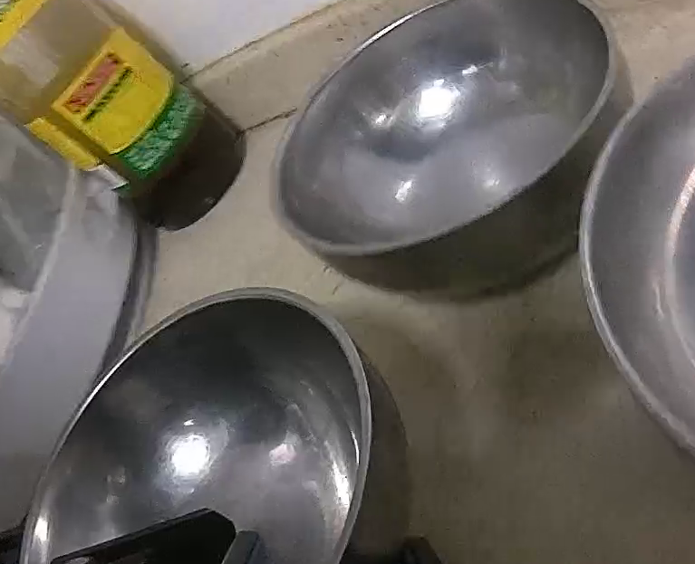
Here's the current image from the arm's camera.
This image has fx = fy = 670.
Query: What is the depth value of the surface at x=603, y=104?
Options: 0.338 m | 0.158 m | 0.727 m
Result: 0.158 m
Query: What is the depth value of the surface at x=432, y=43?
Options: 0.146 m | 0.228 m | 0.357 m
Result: 0.228 m
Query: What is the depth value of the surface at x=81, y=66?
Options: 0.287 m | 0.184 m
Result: 0.287 m
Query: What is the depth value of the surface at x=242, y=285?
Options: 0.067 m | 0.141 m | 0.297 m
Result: 0.297 m
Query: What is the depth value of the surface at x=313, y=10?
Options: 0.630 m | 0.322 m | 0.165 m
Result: 0.322 m
